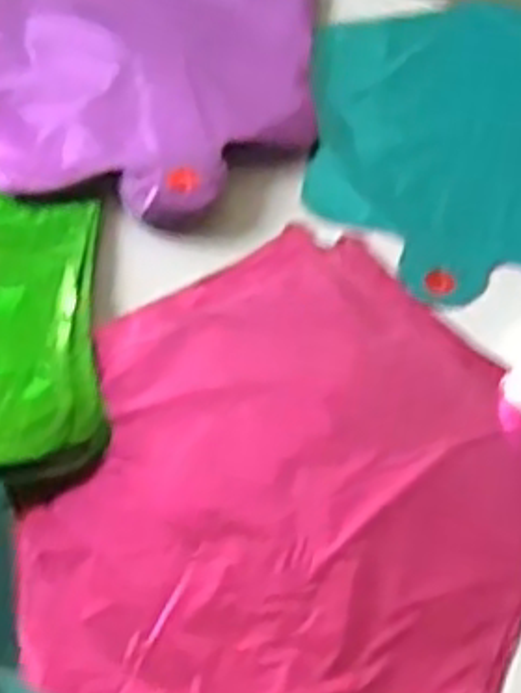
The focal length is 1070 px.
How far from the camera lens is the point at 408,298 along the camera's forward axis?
1.673 ft

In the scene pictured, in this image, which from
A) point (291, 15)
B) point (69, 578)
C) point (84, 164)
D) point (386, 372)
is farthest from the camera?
point (291, 15)

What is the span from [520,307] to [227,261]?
144mm

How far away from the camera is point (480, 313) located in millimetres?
507

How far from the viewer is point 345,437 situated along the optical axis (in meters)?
0.458

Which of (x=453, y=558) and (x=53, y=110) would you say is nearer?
(x=453, y=558)

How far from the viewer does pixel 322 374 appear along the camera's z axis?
47.8cm

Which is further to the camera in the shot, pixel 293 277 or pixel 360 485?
pixel 293 277

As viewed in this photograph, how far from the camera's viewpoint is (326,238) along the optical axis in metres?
0.531

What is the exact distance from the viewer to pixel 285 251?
52.6cm

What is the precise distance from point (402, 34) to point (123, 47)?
0.560 ft

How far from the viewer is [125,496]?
0.445 meters

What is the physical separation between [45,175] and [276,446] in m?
0.194

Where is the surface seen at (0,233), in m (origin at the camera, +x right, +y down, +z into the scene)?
(-0.125, -0.055, 0.525)

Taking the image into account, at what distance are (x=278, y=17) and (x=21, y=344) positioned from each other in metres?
0.271

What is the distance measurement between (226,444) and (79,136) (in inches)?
7.82

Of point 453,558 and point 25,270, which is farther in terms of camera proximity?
point 25,270

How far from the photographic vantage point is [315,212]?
0.542 m

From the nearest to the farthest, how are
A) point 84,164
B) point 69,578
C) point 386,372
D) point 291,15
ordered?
point 69,578, point 386,372, point 84,164, point 291,15

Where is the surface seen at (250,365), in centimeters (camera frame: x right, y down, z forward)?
(-0.4, 0.8, 48.2)

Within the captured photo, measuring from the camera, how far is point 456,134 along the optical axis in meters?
0.579

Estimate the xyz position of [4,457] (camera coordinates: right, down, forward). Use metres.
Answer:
(-0.100, 0.044, 0.431)

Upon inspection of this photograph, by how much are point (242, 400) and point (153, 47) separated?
9.37 inches
